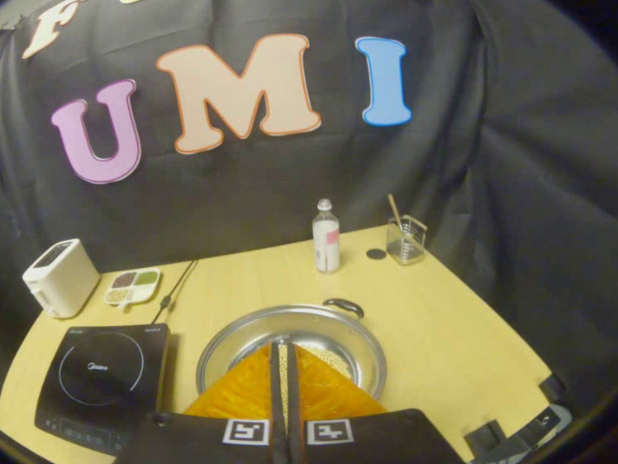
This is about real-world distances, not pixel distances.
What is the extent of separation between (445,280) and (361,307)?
0.215 meters

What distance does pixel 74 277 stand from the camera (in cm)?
49.6

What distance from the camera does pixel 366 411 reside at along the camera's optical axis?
3.11 inches

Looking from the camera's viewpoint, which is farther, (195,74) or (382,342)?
(195,74)

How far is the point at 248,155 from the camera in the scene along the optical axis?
0.614 meters

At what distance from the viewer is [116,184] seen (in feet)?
1.824

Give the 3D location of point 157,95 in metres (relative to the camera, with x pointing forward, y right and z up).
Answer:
(0.478, -0.354, 0.378)

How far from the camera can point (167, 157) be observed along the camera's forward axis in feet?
1.855

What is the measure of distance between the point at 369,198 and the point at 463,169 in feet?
1.287

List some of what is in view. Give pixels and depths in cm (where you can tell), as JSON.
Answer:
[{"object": "small divided dish", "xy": [132, 286], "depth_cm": 59.1}, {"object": "white toaster", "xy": [60, 278], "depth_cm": 43.2}, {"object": "black induction cooktop", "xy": [101, 380], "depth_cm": 27.5}, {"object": "glass cup", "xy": [406, 239]}, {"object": "bottle", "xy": [325, 246], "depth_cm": 59.6}, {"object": "pot", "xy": [325, 340], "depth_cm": 42.9}]

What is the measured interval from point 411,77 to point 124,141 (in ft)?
2.642

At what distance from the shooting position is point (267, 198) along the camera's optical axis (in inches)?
26.99

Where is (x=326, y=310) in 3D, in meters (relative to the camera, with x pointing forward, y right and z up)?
(0.418, 0.031, -0.146)

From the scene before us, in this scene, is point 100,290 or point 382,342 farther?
point 100,290

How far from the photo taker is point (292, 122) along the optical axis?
594 mm

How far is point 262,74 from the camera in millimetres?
516

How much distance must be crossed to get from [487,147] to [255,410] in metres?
0.982

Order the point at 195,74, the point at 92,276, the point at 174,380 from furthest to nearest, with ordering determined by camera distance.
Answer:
the point at 92,276, the point at 195,74, the point at 174,380
